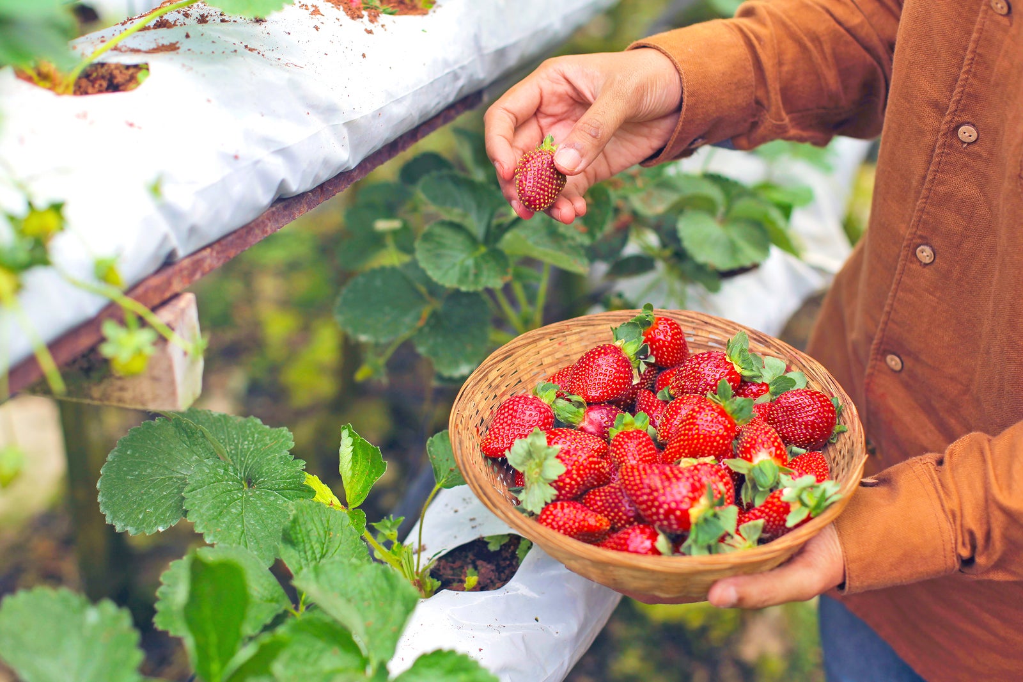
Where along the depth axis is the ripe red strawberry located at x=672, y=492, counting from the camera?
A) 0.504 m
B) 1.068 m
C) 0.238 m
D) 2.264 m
A)
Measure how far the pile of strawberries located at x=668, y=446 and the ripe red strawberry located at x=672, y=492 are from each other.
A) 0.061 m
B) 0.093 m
A)
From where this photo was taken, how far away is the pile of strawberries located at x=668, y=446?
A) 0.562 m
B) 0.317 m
A)
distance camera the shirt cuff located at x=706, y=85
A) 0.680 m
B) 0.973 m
A)
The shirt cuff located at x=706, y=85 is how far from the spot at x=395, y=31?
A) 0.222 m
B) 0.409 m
A)
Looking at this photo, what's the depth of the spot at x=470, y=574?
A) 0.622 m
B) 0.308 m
A)
